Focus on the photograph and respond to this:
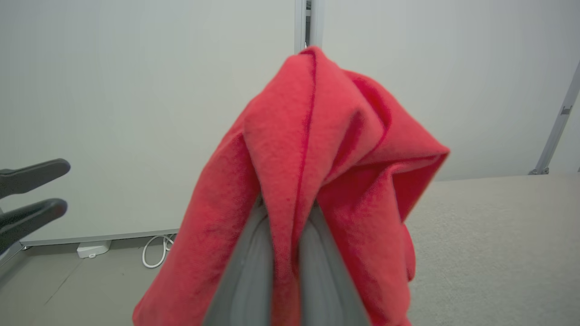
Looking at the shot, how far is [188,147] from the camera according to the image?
26.54 inches

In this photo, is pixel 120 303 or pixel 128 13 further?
pixel 120 303

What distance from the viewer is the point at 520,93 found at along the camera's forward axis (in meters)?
0.769

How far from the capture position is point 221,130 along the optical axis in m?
0.669

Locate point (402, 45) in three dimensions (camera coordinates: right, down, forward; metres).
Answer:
(0.343, -0.350, 0.648)

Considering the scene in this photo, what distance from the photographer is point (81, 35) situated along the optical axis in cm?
51.9

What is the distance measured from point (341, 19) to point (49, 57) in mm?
763

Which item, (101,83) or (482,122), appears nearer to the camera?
(101,83)

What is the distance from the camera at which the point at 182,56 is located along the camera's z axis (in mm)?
577

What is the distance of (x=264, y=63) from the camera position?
617mm

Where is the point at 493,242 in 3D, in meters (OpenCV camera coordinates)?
(0.300, 0.116, 0.308)

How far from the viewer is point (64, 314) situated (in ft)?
1.850

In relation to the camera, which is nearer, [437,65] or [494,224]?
[494,224]

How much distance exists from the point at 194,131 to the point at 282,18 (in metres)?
0.401

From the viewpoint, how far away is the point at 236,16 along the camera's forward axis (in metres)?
0.562

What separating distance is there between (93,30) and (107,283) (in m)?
0.720

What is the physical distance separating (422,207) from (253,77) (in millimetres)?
523

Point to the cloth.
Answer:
(307,158)
